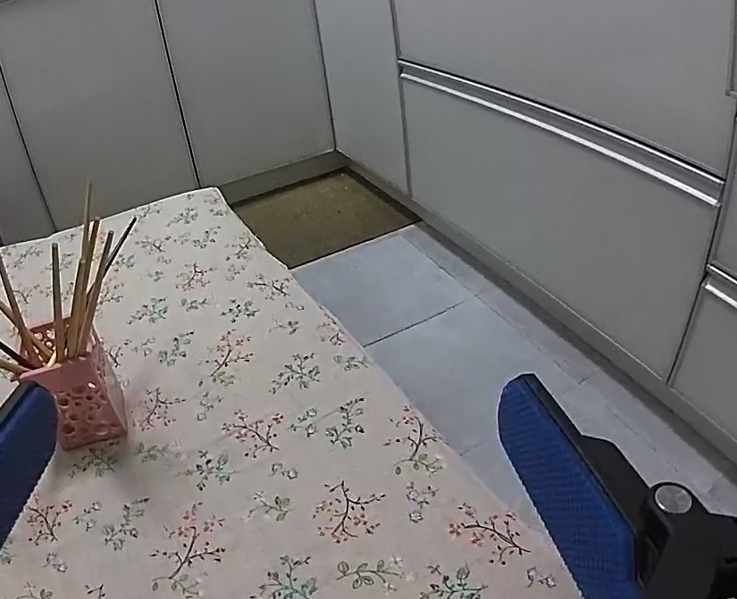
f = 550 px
Q1. What is the depth value of the spot at <163, 188>?
A1. 132.2 cm

Q2. how much further back is the spot at <331, 475> compared to the spot at <590, 513>
A2. 33.2 cm

Q3. For this image, determine the depth of the spot at <103, 423>.
A3. 44.4 cm

Q4. Estimate depth: the spot at <292, 416>.
A4. 46.8 cm

Q5. Between the spot at <103, 423> and the tablecloth at pixel <289, 536>, what's the distance?
A5. 20.2 cm

Q6. How far are the spot at <590, 513> and the spot at <455, 492> from each other?
A6. 32.3 cm

Q7. How far are the spot at <163, 188> and the spot at <292, 416> from each other?
A7. 104.3 cm

